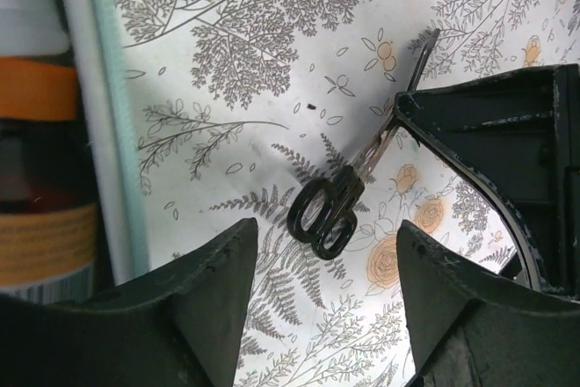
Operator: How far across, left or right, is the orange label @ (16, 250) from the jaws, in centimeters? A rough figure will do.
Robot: 8 to the left
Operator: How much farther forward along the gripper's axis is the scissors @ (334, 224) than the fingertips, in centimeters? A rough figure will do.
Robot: 3
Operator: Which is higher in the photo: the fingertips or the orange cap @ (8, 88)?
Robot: the orange cap @ (8, 88)
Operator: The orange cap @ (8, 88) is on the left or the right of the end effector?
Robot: left
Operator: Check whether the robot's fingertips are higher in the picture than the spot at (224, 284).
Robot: yes
